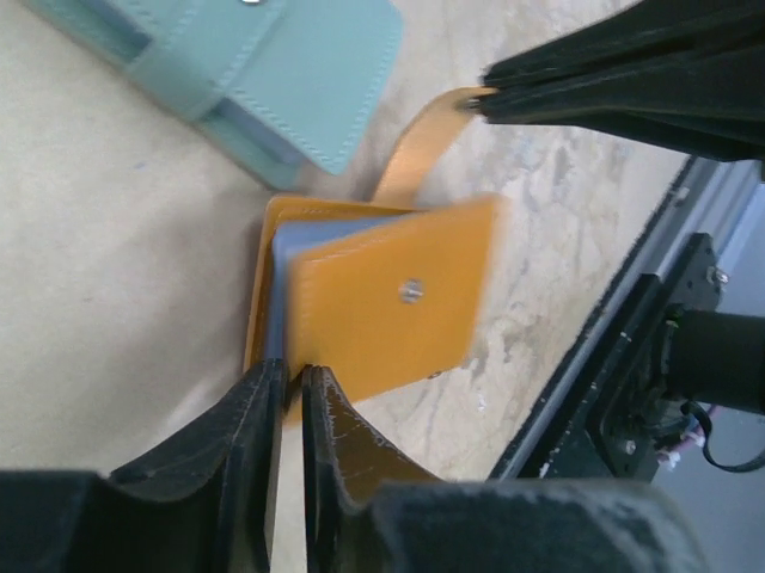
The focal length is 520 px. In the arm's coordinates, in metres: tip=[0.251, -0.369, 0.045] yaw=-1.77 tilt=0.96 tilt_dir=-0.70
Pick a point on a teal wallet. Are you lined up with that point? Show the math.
Teal wallet: pixel (264, 68)
Where the gripper would land if lowered vertically: (239, 356)
Error right in the picture ≈ -0.009 m, ignoring height (the point only appears right of the landing spot because of the viewpoint)
Error up in the picture ≈ 0.085 m
Picture right, in the arm's axes = (cos(yaw), sin(yaw)) = (cos(-1.77), sin(-1.77)) = (-0.198, -0.980)
Picture up, in the arm's axes = (-sin(yaw), cos(yaw)) = (0.980, -0.198)
Move = error right · picture right + error up · picture up = -0.009 · (-0.198, -0.980) + 0.085 · (0.980, -0.198) = (0.085, -0.008) m
Target = tip + move = (0.251, -0.369) + (0.085, -0.008) = (0.336, -0.377) m
Distance to move = √(0.085² + (-0.008)²) = 0.085 m
Lined up (within 0.02 m)? 0.085 ≥ 0.02, so no
